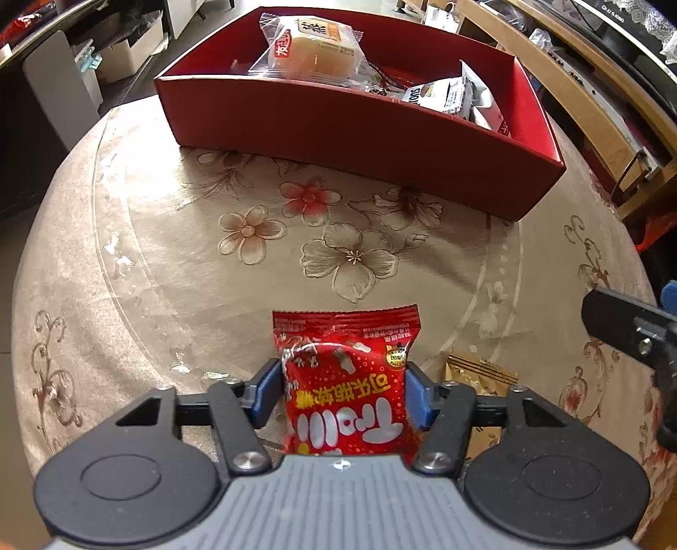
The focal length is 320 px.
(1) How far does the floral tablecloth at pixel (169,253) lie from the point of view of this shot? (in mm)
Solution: Approx. 180 millimeters
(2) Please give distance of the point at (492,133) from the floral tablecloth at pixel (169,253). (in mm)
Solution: Approx. 211 millimeters
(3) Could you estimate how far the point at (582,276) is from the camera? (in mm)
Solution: Approx. 205 millimeters
